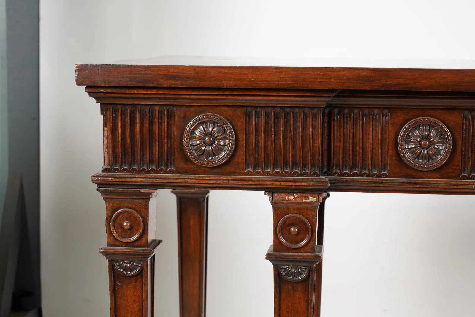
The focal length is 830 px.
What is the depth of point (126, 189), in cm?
130.9
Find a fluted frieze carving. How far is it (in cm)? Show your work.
Position in the image: (139, 138)
Edges: (104, 132), (174, 145)
Apparent size = √((174 − 104)² + (145 − 132)²) = 71 px
Real size ≈ 11.2 cm
Distance = focal length × real size ÷ apparent size = 830 × 11.2 ÷ 71 = 130.9 cm
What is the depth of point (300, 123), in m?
1.281
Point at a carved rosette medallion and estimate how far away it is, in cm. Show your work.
Position in the image: (424, 143)
Edges: (397, 143), (452, 144)
Apparent size = √((452 − 397)² + (144 − 143)²) = 55 px
Real size ≈ 8.5 cm
Distance = focal length × real size ÷ apparent size = 830 × 8.5 ÷ 55 = 128.3 cm
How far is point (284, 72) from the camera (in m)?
1.241
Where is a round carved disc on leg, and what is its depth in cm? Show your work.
Position in the image: (294, 230)
Edges: (279, 221), (308, 240)
Apparent size = √((308 − 279)² + (240 − 221)²) = 35 px
Real size ≈ 5.5 cm
Distance = focal length × real size ÷ apparent size = 830 × 5.5 ÷ 35 = 130.4 cm
